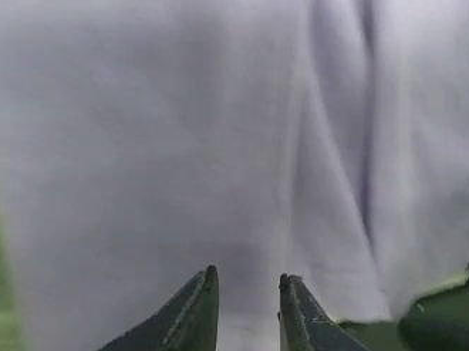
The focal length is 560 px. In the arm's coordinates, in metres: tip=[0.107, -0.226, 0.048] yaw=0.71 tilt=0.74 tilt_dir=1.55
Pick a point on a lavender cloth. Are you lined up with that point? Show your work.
Lavender cloth: pixel (260, 76)
Going straight down, the gripper lands at: (188, 235)
Offset right in the picture ~ 0.026 m
Offset up in the picture ~ 0.050 m
Picture right, in the arm's axes = (cos(yaw), sin(yaw)) = (cos(0.71), sin(0.71)) = (0.758, 0.652)
Picture up, in the arm's axes = (-sin(yaw), cos(yaw)) = (-0.652, 0.758)
Move = offset right * picture right + offset up * picture up = 0.026 * (0.758, 0.652) + 0.050 * (-0.652, 0.758) = (-0.013, 0.055) m
Goal = tip + move = (0.107, -0.226) + (-0.013, 0.055) = (0.094, -0.171) m
Distance to move = sqrt((-0.013)**2 + 0.055**2) = 0.057 m
Lined up (within 0.02 m)? 0.057 >= 0.02, so no
